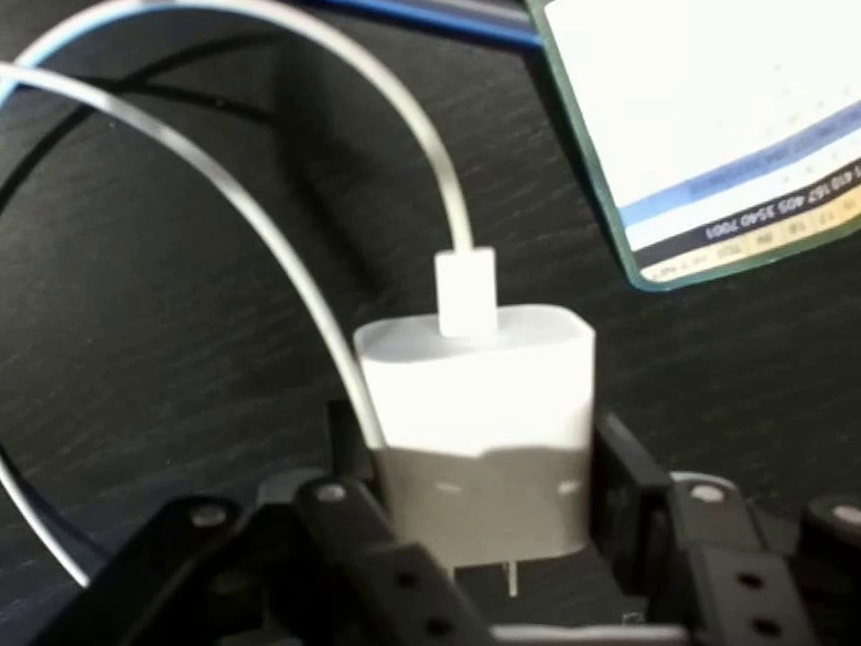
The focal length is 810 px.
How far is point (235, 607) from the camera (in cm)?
11.5
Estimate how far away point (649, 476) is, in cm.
13.5
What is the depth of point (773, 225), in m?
0.208
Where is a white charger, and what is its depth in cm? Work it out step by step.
Location: (477, 369)
Opposite edges: (467, 565), (477, 248)
Size in pixels = sqrt((477 - 467)^2 + (565 - 248)^2) = 317 px
Real size: about 6.2 cm
Depth = focal length * real size / size in pixels = 810 * 6.2 / 317 = 15.8 cm
